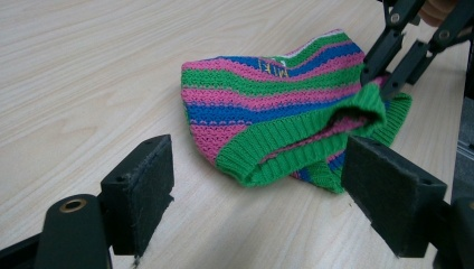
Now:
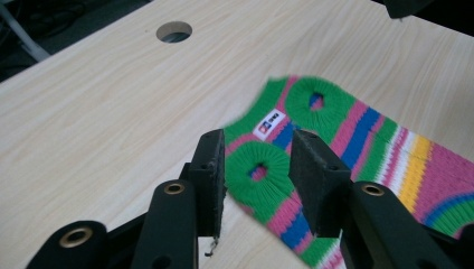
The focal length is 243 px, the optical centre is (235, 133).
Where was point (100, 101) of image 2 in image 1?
out of view
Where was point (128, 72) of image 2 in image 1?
out of view
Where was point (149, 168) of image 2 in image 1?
[48, 24]
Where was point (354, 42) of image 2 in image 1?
out of view
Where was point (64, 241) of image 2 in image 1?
on the gripper
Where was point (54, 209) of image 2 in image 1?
out of view
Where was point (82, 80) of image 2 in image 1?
out of view
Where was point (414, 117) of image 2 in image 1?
[291, 21]
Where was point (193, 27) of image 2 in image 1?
out of view
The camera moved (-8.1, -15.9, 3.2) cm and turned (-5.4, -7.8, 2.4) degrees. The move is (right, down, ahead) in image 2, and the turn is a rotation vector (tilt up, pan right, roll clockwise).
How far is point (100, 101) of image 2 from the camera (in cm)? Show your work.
Same point in image 1: out of view, so can't triangulate
Depth ~ 26.7 cm
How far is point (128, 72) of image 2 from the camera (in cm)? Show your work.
Same point in image 1: out of view, so can't triangulate
Depth ~ 29.1 cm
